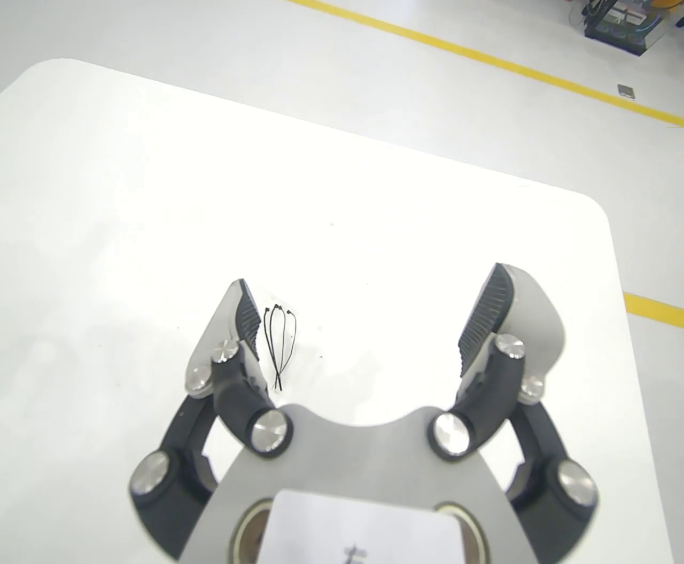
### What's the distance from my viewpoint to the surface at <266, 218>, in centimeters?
around 35cm

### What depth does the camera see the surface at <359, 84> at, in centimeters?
around 140cm

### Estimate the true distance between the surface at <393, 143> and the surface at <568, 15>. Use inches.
around 84in

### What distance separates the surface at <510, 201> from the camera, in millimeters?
around 414mm

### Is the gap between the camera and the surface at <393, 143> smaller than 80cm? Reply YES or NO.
NO

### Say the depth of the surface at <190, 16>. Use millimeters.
around 1420mm

